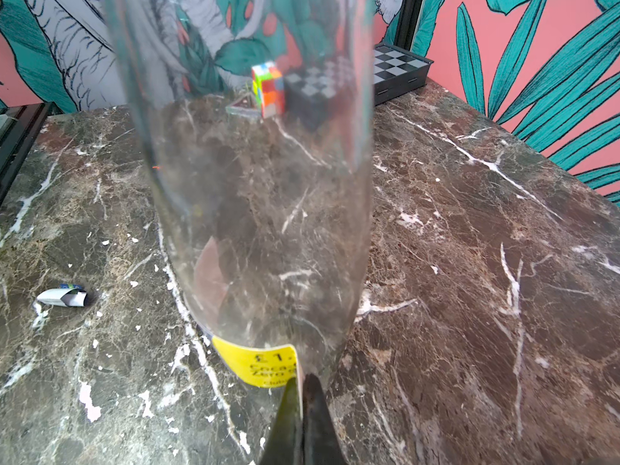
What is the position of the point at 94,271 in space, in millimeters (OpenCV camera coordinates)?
(-216, 37, 251)

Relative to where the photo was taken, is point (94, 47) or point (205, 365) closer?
point (205, 365)

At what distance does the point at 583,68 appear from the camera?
35.2 centimetres

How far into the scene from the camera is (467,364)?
0.21m

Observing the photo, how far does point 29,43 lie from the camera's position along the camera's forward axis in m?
0.41

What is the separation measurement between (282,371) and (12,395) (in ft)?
0.80

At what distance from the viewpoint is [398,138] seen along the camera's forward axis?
401 millimetres

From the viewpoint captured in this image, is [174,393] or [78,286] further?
[78,286]

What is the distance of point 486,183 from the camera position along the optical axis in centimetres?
34.0

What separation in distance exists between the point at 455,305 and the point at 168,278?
0.27m

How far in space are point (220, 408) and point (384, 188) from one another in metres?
0.28

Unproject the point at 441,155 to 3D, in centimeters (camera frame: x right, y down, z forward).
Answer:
(18.3, -10.0, 37.6)

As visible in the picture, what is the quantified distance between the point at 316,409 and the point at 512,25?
570mm

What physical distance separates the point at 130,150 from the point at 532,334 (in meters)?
0.51

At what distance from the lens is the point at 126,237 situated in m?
0.28

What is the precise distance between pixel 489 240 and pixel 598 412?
0.15 m

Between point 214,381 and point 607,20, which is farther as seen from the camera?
point 607,20

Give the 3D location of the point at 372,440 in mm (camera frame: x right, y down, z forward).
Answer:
(42, 132, 177)

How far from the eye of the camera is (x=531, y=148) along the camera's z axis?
1.281 feet

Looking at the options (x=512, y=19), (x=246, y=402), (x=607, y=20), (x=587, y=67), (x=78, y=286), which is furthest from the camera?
(x=512, y=19)

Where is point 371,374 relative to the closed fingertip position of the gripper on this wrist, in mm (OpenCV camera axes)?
(51, 50, 108)

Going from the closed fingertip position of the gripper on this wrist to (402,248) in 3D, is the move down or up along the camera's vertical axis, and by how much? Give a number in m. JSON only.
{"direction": "up", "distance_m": 0.037}

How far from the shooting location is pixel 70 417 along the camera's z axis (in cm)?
17.8

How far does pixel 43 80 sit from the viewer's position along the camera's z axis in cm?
44.1

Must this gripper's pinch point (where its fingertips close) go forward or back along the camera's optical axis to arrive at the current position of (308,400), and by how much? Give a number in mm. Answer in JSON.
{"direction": "back", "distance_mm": 17}

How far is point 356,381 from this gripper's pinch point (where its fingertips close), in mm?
124

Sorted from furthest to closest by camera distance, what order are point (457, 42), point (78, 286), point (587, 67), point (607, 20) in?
1. point (457, 42)
2. point (587, 67)
3. point (607, 20)
4. point (78, 286)
